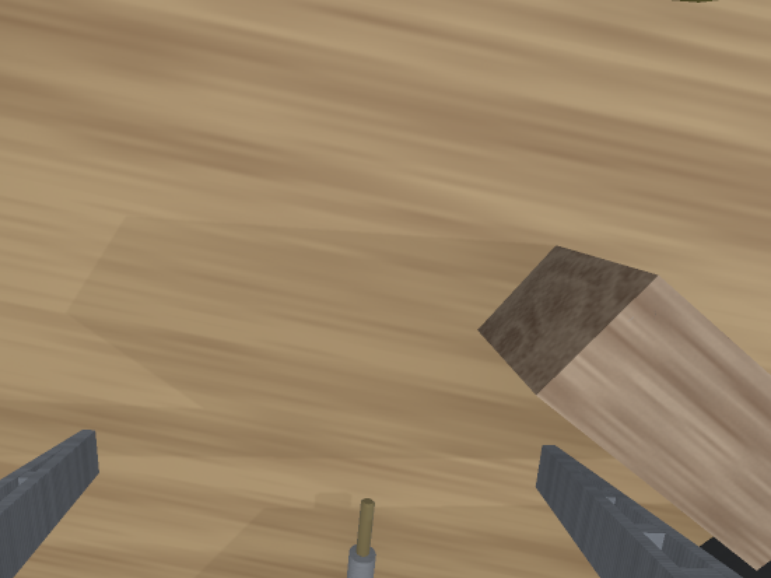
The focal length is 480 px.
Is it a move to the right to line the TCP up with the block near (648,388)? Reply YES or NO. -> YES
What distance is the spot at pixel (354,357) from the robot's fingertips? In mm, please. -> 28 millimetres
